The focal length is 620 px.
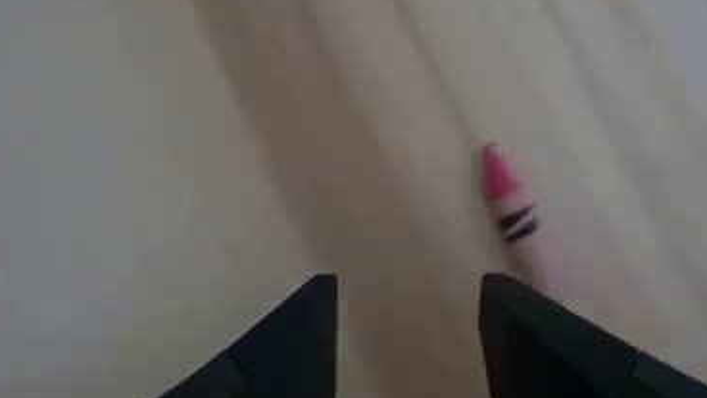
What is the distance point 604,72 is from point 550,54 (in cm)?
1.7

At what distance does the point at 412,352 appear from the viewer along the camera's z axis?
0.473 ft

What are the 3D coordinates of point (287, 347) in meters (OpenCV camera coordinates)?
(-0.008, 0.018, 0.076)

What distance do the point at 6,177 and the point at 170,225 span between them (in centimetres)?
3.6

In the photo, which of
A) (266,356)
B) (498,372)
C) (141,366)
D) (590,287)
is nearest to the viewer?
(266,356)

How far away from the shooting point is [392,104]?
6.23 inches

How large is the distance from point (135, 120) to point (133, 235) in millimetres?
27

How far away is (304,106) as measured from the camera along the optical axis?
0.153m

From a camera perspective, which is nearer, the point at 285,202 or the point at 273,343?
the point at 273,343

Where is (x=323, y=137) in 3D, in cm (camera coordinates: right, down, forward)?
(-0.7, -1.5, 15.2)

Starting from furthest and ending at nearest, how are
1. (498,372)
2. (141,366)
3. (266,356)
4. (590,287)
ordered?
(590,287) → (141,366) → (498,372) → (266,356)

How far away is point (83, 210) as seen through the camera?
0.450ft

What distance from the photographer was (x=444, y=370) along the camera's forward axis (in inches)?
5.70

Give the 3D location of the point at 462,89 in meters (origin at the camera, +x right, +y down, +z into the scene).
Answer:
(0.028, -0.029, 0.163)

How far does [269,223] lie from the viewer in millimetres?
145

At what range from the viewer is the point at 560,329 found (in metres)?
0.082

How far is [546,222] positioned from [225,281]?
0.265 feet

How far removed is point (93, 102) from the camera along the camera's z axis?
143mm

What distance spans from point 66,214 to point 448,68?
99 mm

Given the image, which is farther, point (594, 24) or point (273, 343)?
point (594, 24)

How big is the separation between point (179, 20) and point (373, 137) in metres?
0.056

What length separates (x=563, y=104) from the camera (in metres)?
0.168

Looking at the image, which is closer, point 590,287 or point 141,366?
point 141,366
